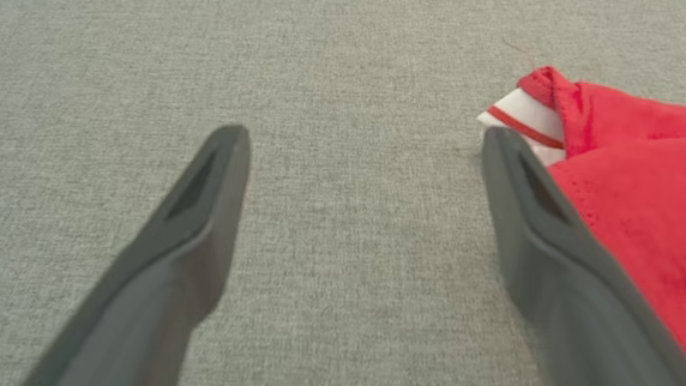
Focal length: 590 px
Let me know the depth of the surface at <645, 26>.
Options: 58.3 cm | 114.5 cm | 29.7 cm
29.7 cm

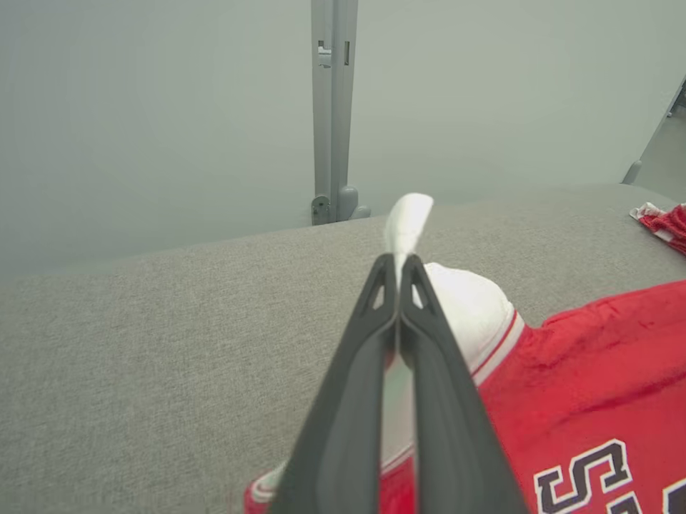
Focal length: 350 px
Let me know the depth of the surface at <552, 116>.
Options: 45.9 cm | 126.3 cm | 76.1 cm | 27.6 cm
76.1 cm

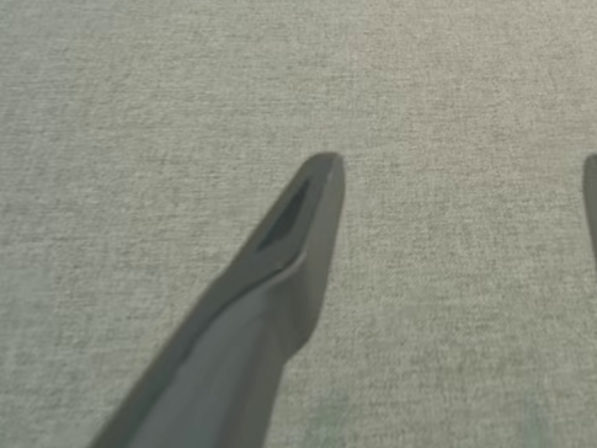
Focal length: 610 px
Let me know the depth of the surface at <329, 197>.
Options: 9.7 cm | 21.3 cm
9.7 cm

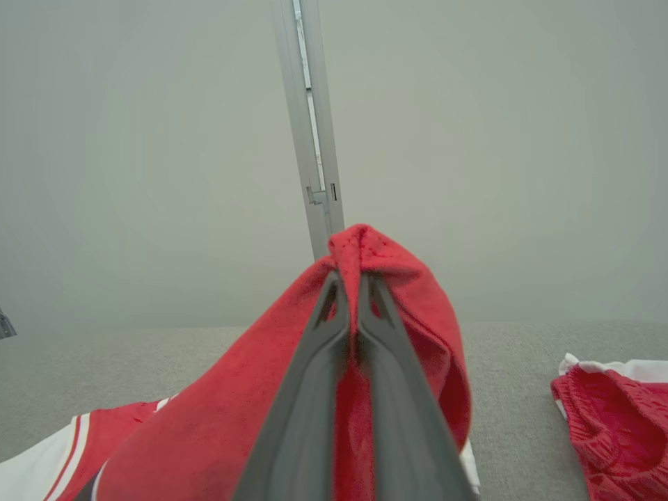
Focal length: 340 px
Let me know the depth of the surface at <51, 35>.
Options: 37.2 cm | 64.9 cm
64.9 cm

